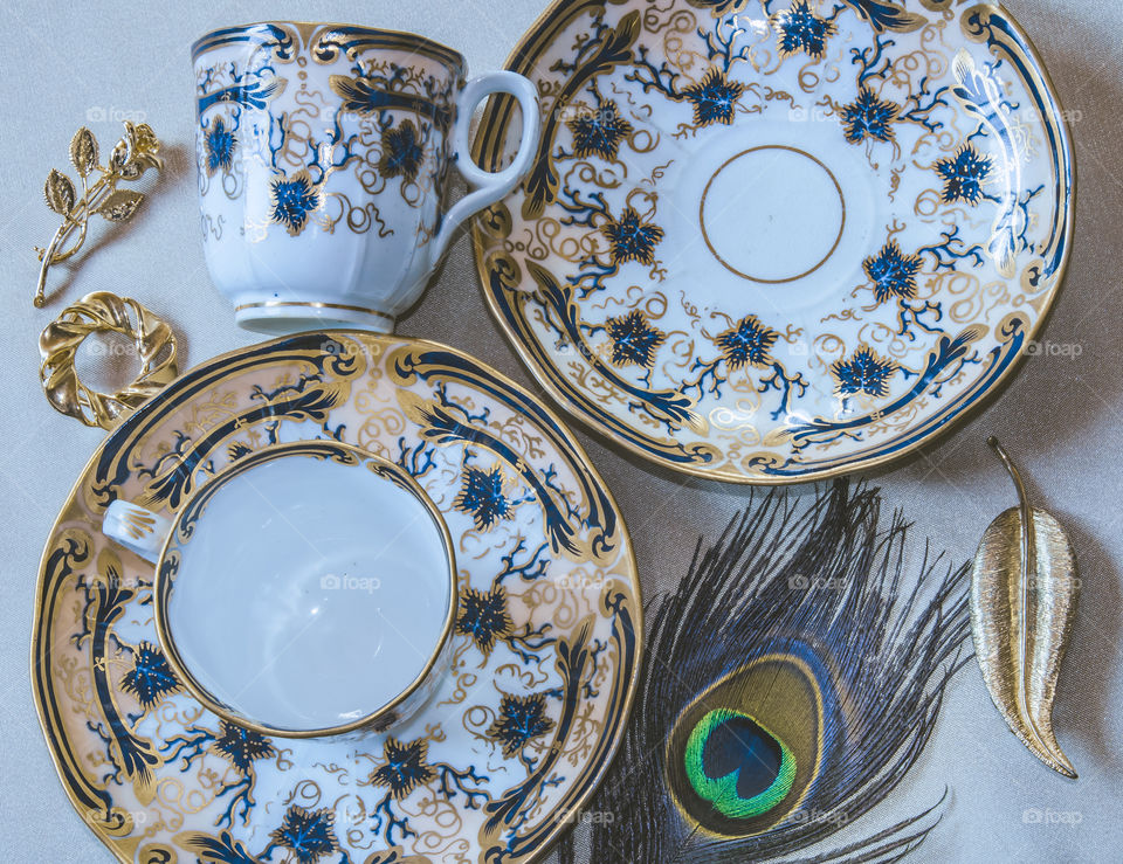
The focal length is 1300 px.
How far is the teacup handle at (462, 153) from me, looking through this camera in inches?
11.5 inches.
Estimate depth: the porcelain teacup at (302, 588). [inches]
11.7 inches.
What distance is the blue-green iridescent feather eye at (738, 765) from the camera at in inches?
12.2 inches.
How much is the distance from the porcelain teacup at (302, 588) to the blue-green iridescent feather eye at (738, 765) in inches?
4.4 inches.
